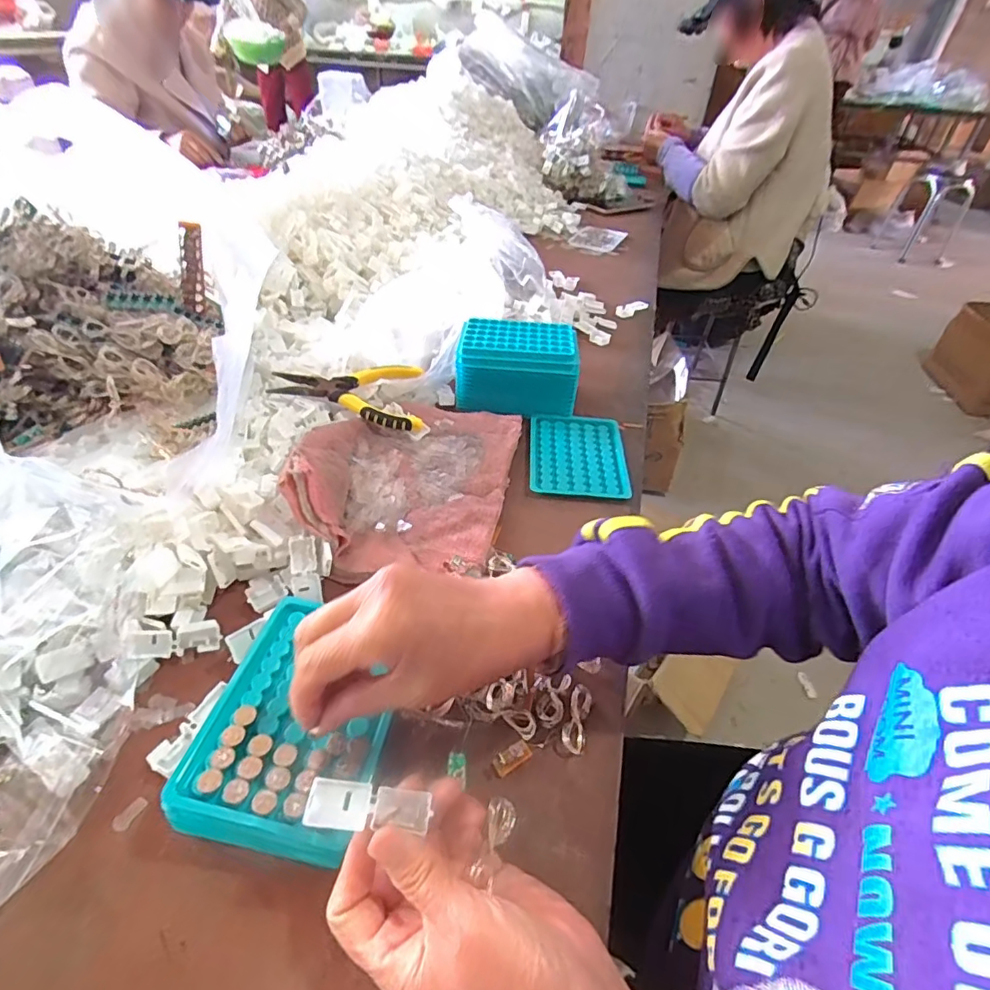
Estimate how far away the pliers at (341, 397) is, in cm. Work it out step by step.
Edge pixels: (269, 390), (427, 427)
Physical size across the line of sight: about 17.3 cm
Apparent size = sqrt((427 - 269)^2 + (427 - 390)^2) = 162 px
Focal length: about 540 px
Distance from the camera = focal length * physical size / apparent size = 540 * 17.3 / 162 = 57.7 cm
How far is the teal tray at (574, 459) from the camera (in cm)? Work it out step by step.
Edge pixels: (528, 458), (626, 459)
Physical size across the line of sight: about 10.0 cm
Apparent size = sqrt((626 - 528)^2 + (459 - 458)^2) = 98 px
Distance from the camera = focal length * physical size / apparent size = 540 * 10.0 / 98 = 55.1 cm
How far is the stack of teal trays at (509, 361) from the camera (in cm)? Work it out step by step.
Edge pixels: (455, 368), (579, 368)
Physical size across the line of sight: about 14.3 cm
Apparent size = 579 - 455 = 124 px
Distance from the camera = focal length * physical size / apparent size = 540 * 14.3 / 124 = 62.3 cm
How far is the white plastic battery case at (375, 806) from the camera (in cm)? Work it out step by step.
Edge pixels: (306, 801), (432, 816)
Physical size across the line of sight: about 5.8 cm
Apparent size = sqrt((432 - 306)^2 + (816 - 801)^2) = 127 px
Distance from the camera = focal length * physical size / apparent size = 540 * 5.8 / 127 = 24.7 cm
